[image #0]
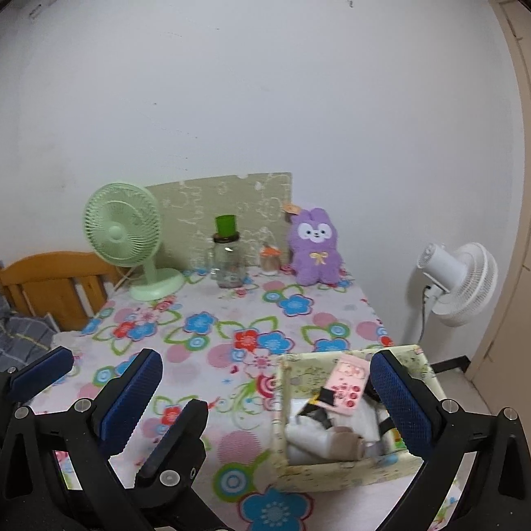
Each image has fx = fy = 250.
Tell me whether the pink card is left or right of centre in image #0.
Right.
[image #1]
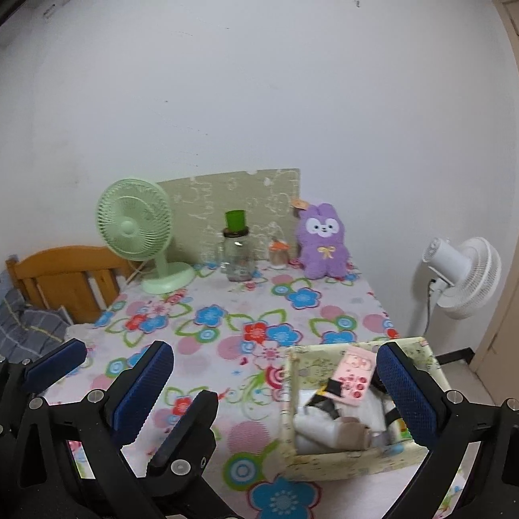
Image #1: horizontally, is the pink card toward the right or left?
Right.
